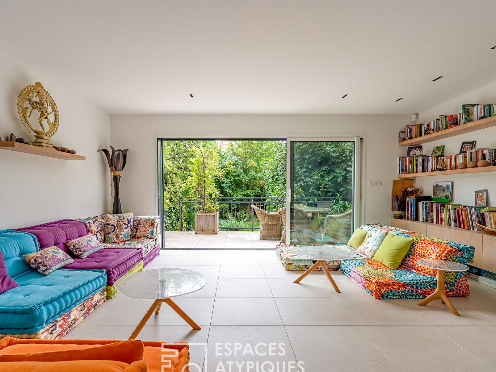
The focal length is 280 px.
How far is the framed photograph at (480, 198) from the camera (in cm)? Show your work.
Opposite edges: (481, 189), (481, 206)
Physical size ~ 22.5 cm
Size in pixels = 206 - 189 = 17 px
Distance = focal length * physical size / size in pixels = 280 * 22.5 / 17 = 370.6 cm
